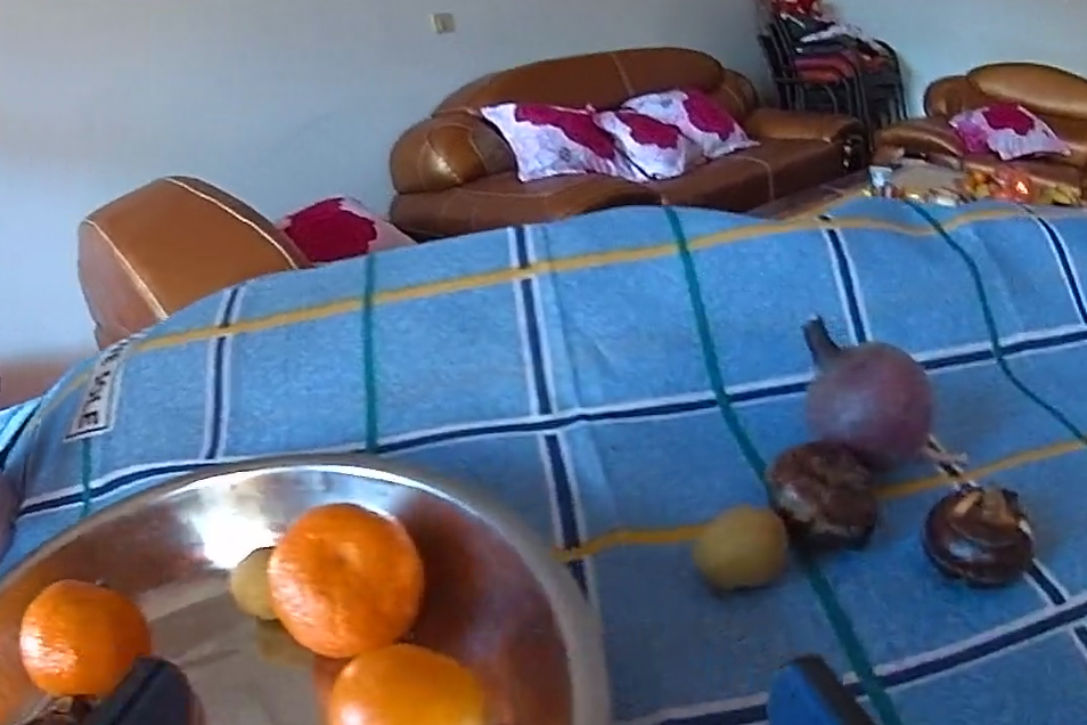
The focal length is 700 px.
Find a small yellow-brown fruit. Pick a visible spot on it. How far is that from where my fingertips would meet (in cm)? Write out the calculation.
Where the fingertips would meet: at (476, 647), depth ≈ 13.1 cm
Small yellow-brown fruit: at (740, 552), depth ≈ 20.1 cm
Forward = object depth - fingertip depth = 20.1 - 13.1 = 7.0 cm
Right of the fingertips ≈ 8.0 cm
Down from the fingertips ≈ -0.8 cm
Straight-line distance = sqrt(forward^2 + right^2 + down^2) = sqrt(7.0^2 + 8.0^2 + (-0.8)^2) = 10.7 cm
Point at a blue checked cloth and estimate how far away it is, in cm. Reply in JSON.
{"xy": [607, 372], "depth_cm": 30.7}
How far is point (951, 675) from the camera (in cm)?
15.7
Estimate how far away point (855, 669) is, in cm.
17.0
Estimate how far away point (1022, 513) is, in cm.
17.5
